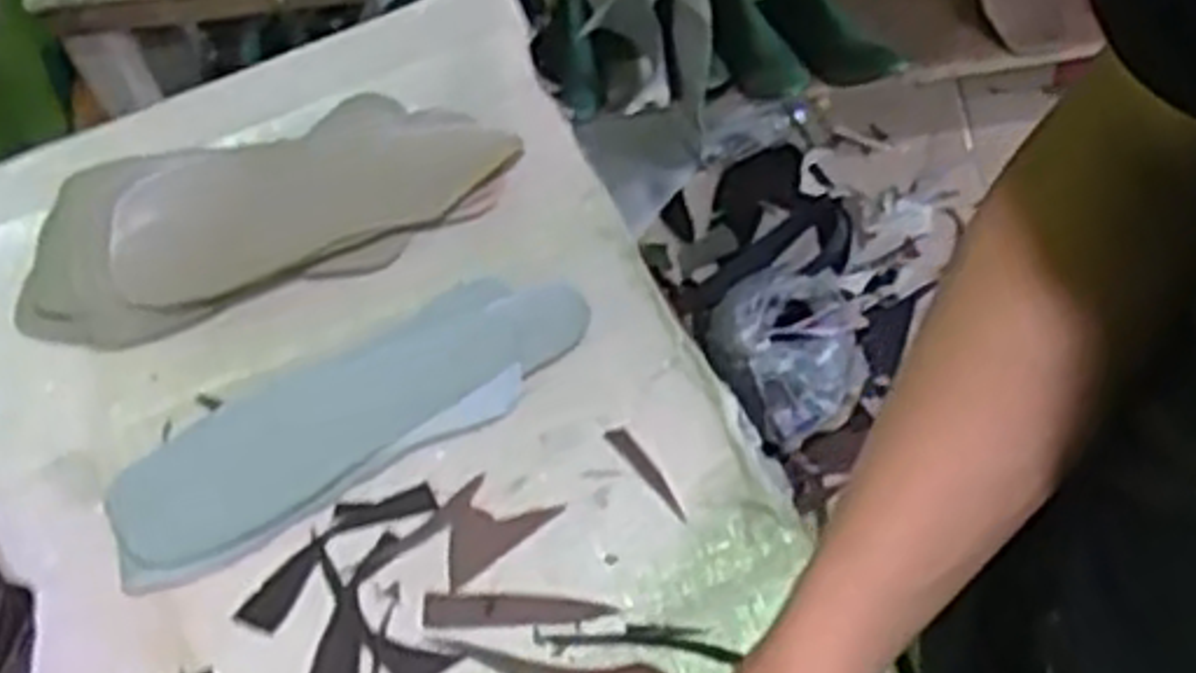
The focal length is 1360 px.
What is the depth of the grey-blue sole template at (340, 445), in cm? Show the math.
Edge pixels: (117, 542), (578, 292)
Physical span: about 31.9 cm
Span in pixels = sqrt((578 - 117)^2 + (542 - 292)^2) = 524 px
Depth = focal length * physical span / span in pixels = 1360 * 31.9 / 524 = 82.8 cm
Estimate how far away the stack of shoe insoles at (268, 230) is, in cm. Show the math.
Edge pixels: (23, 282), (522, 148)
Physical span: about 34.5 cm
Span in pixels = sqrt((522 - 23)^2 + (282 - 148)^2) = 517 px
Depth = focal length * physical span / span in pixels = 1360 * 34.5 / 517 = 90.8 cm
